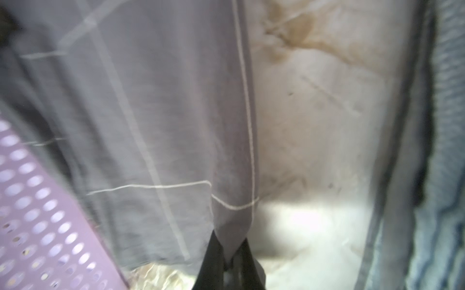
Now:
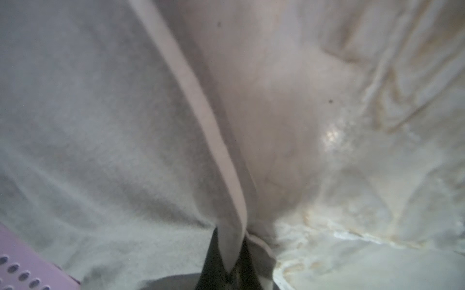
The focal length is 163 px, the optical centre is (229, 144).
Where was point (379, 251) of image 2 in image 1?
out of view
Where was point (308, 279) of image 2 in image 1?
out of view
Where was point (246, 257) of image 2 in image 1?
on the gripper
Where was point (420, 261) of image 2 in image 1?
out of view
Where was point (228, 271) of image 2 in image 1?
on the gripper
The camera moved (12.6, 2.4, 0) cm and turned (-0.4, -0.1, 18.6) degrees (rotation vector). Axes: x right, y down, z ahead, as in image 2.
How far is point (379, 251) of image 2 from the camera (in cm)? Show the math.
Same point in image 1: out of view, so can't triangulate
Estimated depth ≈ 8.9 cm
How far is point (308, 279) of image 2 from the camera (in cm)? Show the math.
Same point in image 1: out of view, so can't triangulate
Estimated depth ≈ 11.2 cm
